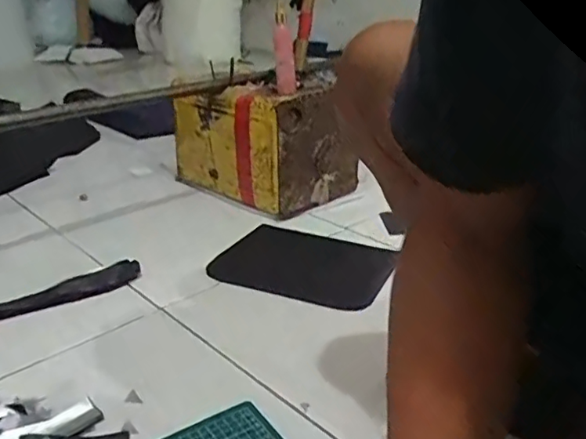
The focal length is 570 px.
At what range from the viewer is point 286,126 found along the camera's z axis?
40.35 inches

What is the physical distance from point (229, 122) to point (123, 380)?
1.862 ft

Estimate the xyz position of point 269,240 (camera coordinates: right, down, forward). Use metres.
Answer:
(-0.043, 0.037, 1.023)

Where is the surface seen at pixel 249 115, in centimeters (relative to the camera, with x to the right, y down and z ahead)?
(-8.0, -19.2, 104.8)

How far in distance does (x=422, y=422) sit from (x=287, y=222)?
31.29 inches

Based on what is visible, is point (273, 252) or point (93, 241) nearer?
point (273, 252)

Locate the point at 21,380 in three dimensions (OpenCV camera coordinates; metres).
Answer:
(-0.327, 0.194, 0.681)

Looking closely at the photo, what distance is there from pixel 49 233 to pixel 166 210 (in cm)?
25.3

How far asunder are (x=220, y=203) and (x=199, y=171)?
0.089m

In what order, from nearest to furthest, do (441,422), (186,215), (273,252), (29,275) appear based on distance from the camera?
(441,422), (273,252), (29,275), (186,215)

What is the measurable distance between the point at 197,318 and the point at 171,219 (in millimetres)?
469

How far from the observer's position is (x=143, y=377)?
690mm

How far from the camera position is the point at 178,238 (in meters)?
1.257

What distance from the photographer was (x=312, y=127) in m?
1.062

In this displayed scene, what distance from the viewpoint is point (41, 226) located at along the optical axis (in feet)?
3.581

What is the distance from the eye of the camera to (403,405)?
0.343m

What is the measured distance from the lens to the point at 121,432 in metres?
0.608

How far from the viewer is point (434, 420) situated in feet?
1.082

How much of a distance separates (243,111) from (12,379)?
598 millimetres

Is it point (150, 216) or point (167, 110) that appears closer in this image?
point (150, 216)

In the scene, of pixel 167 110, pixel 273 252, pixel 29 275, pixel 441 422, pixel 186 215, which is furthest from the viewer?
pixel 167 110

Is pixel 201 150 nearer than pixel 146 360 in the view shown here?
No

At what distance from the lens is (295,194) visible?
1.101 m
